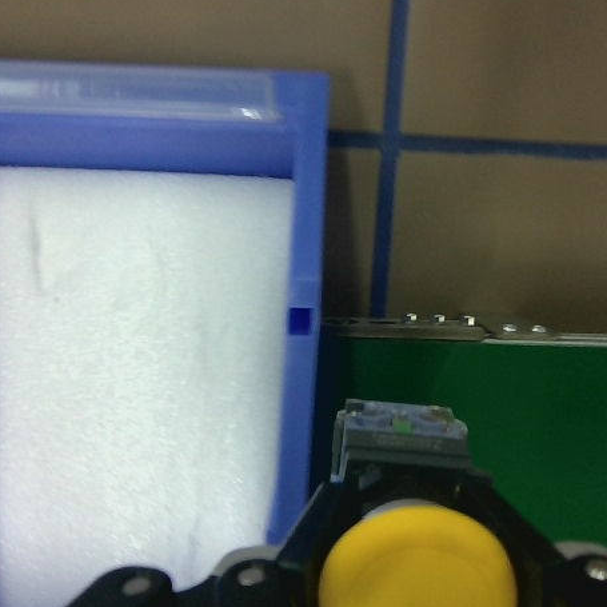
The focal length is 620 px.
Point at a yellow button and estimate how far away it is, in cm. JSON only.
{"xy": [420, 558], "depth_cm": 11.9}
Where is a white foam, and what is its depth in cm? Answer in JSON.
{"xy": [127, 291], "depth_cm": 35.0}
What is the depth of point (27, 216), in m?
0.342
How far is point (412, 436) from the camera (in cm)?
16.7
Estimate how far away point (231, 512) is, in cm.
36.8
